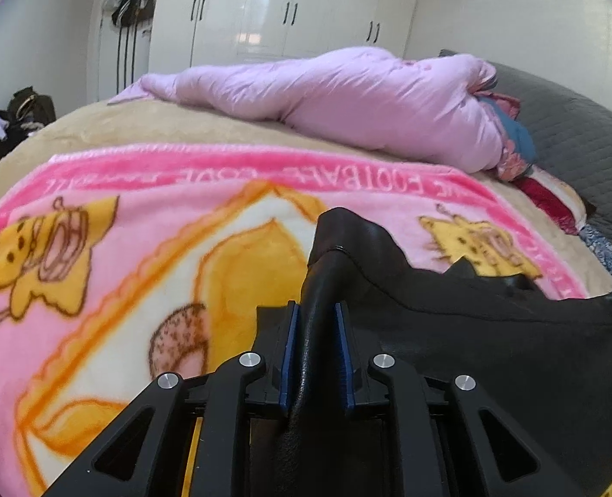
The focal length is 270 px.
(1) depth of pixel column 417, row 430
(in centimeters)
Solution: about 4.7 centimeters
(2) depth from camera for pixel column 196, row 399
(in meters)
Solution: about 0.063 meters
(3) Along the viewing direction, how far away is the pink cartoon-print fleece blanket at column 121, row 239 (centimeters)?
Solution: about 22.4 centimeters
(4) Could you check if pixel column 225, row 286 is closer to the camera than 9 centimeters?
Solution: nope
